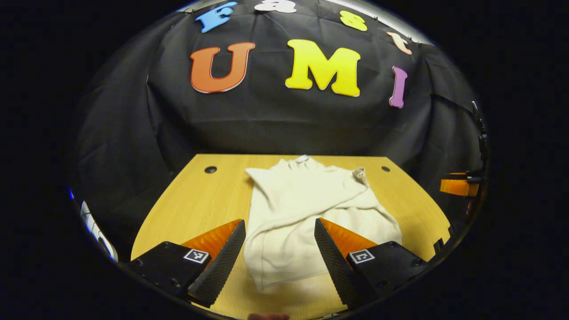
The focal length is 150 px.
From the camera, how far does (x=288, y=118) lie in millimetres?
610

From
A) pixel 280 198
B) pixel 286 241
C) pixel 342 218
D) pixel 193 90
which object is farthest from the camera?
pixel 193 90

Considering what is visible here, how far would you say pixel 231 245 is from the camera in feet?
0.304

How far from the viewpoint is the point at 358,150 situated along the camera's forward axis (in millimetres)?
727

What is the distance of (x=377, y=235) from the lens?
0.259 metres

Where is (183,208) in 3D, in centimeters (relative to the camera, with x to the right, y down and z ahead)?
(-29.8, 15.6, 32.6)

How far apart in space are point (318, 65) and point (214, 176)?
0.689m

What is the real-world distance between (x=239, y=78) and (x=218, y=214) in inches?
23.48

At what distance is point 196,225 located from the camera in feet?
0.952

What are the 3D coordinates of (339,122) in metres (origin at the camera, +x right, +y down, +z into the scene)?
(0.273, -0.224, 0.626)

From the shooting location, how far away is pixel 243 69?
0.473 metres

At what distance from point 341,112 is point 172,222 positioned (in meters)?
0.810

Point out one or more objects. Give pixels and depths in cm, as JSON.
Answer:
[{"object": "cream garment", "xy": [306, 213], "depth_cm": 34.6}, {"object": "wooden table", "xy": [191, 204], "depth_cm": 35.0}]

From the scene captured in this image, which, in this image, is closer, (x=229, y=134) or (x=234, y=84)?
(x=234, y=84)

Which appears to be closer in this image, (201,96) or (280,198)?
(280,198)

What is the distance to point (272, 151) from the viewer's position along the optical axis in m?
0.699

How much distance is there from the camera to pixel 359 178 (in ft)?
1.539

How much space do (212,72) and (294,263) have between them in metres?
0.808
